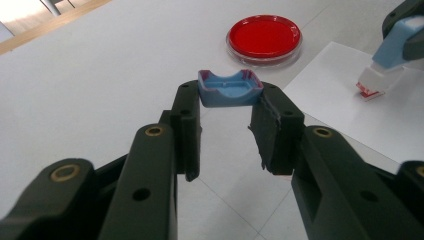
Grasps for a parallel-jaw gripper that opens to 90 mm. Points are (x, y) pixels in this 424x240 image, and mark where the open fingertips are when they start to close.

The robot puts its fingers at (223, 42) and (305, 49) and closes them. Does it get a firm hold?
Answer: Yes

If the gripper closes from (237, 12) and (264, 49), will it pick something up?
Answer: No

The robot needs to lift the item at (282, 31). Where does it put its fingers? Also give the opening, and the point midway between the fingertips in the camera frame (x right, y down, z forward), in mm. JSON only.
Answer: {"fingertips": [[222, 44], [305, 46]], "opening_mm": 90, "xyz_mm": [56, -83, 240]}

